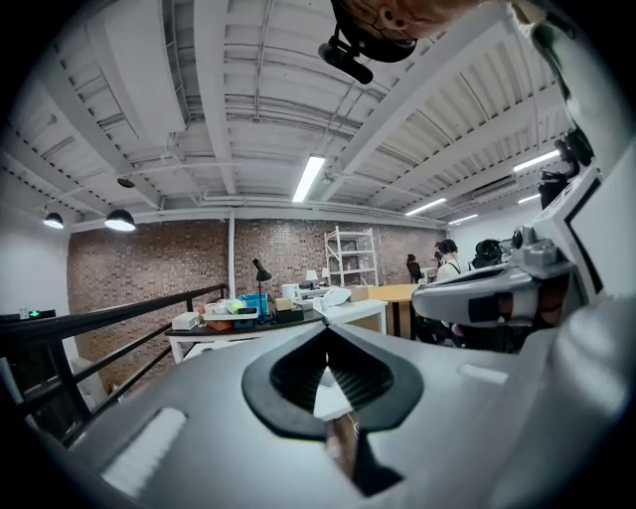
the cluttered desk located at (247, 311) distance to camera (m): 0.9
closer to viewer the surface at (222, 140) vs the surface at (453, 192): surface at (222, 140)
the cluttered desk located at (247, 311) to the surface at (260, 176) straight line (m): 2.5
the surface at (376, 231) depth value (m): 4.2
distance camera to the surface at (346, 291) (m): 1.4
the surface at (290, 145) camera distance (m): 1.9
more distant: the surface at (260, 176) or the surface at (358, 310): surface at (260, 176)
